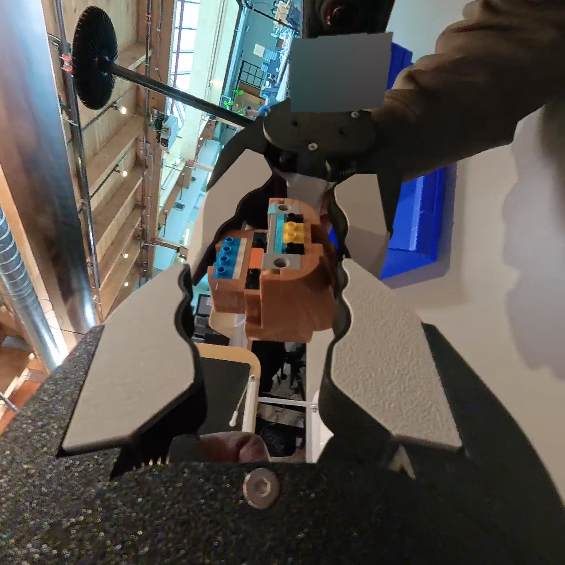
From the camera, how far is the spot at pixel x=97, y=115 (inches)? 178.3 in.
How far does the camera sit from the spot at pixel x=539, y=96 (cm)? 28.3 cm.
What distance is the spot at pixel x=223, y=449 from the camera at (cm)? 15.1 cm.
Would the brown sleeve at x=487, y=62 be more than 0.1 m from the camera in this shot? Yes.
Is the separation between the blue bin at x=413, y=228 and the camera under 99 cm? Yes.
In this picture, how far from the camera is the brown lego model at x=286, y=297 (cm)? 12.9 cm.
